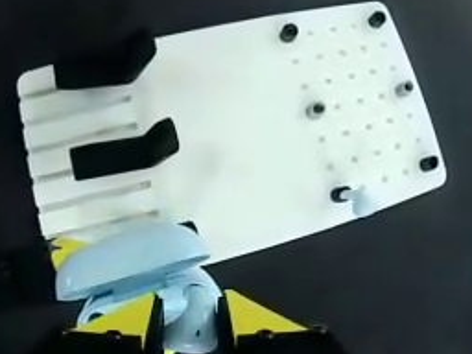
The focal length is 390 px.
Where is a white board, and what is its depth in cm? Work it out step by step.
Pixel: (255, 168)
Endpoints: (200, 31), (256, 249)
Size in the image = √((256 − 200)² + (249 − 31)²) = 225 px
True size ≈ 15.5 cm
Depth = focal length × true size / size in the image = 390 × 15.5 / 225 = 26.9 cm
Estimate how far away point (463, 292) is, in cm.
25.3
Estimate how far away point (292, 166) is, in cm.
25.7
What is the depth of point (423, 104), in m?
0.271
